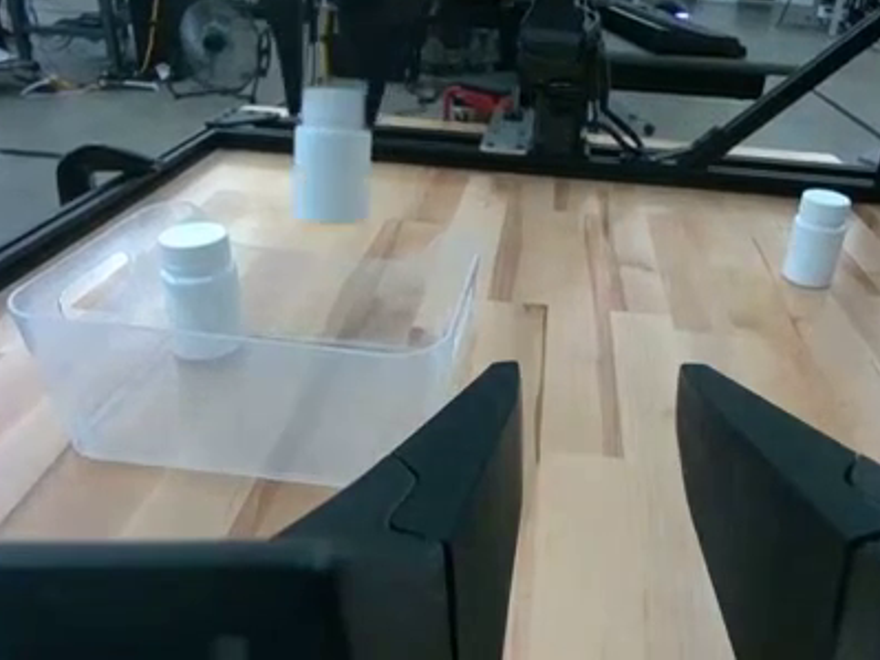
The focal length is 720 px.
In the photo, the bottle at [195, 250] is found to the left of the gripper.
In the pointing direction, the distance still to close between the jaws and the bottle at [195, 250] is 0.217m.
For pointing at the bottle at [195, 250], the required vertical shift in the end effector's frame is down.
